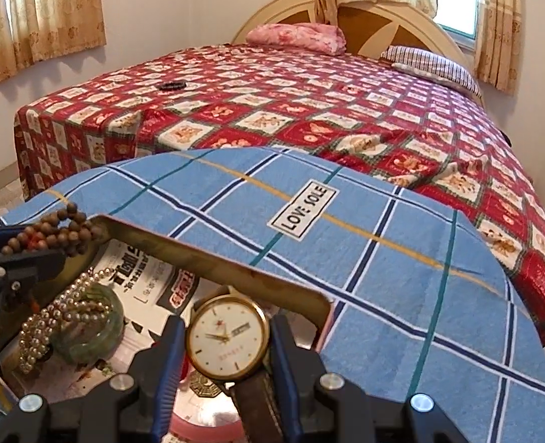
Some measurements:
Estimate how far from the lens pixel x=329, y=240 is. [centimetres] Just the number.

28.2

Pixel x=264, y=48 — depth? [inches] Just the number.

69.0

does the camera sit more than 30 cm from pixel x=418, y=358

no

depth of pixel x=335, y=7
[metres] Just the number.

1.784

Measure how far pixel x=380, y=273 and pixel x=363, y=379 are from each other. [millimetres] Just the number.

100

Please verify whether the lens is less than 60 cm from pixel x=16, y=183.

no

